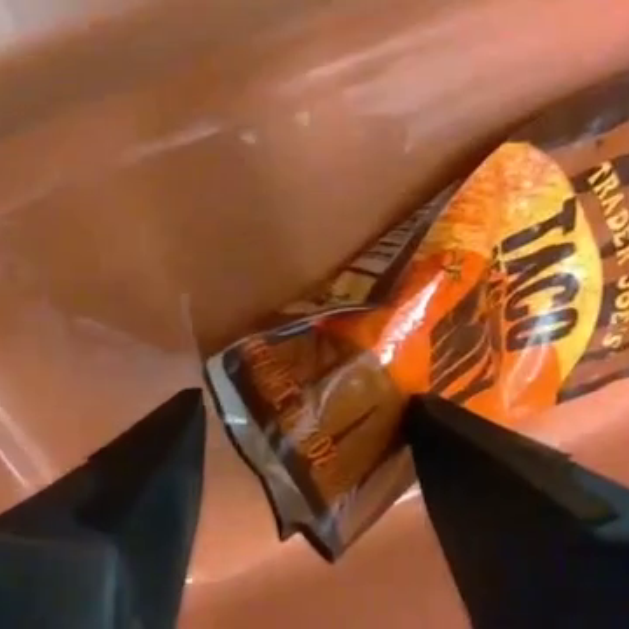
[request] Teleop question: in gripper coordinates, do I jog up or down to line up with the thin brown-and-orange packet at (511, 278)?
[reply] up
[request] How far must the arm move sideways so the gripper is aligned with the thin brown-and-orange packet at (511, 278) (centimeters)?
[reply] 4.0 to the right
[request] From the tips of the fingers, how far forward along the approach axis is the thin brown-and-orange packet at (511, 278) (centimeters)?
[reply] 1.3
